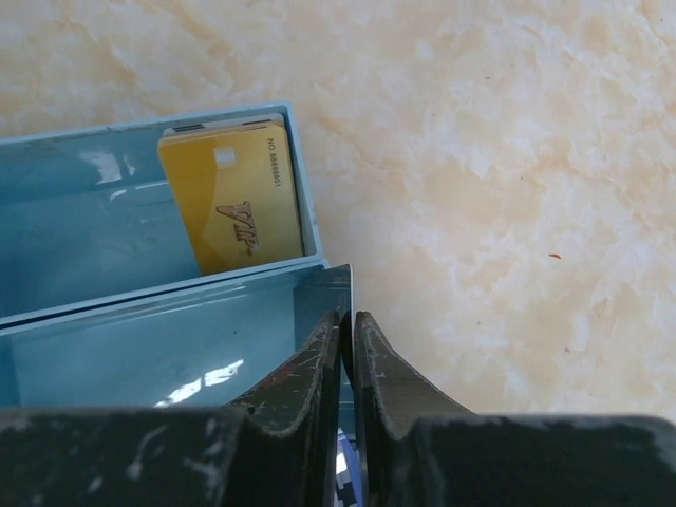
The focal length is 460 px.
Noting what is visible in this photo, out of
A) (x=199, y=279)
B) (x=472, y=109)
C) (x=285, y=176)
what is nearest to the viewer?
(x=199, y=279)

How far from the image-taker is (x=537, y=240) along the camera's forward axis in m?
0.29

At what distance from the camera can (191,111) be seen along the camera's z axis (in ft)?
0.90

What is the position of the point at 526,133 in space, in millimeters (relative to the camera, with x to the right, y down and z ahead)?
(128, -81, 303)

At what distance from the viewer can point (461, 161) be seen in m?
0.29

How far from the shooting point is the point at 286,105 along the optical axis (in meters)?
0.21

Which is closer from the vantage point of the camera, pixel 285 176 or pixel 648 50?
pixel 285 176

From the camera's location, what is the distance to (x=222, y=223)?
0.746 feet

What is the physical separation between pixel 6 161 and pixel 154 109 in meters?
0.09

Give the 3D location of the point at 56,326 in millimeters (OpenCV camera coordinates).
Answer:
(-148, 39, 245)

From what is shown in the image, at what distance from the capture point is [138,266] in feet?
0.84

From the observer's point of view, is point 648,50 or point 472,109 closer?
point 472,109

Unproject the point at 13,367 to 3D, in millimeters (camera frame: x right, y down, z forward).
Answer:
(-166, 58, 240)

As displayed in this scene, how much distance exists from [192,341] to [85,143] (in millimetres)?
114

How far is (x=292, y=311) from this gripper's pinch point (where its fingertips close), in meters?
0.12

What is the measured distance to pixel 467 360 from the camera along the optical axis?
279 mm

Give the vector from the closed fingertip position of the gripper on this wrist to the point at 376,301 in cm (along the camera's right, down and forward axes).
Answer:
(2.0, 0.8, 12.6)

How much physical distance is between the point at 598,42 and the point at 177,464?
0.39 metres

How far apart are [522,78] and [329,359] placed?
0.28m

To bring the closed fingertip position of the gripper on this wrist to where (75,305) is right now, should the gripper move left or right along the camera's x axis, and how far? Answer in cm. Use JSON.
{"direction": "left", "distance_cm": 10.7}

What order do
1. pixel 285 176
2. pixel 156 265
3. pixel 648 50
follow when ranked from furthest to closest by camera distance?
pixel 648 50 > pixel 156 265 > pixel 285 176

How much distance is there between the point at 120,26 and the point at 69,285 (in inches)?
6.03

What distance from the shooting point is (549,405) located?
28.2 cm

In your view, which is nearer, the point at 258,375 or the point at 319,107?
the point at 258,375

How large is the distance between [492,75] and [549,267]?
135mm

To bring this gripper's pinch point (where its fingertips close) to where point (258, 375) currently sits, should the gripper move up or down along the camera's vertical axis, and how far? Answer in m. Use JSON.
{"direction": "down", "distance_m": 0.047}

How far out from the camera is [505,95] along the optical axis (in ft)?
1.00
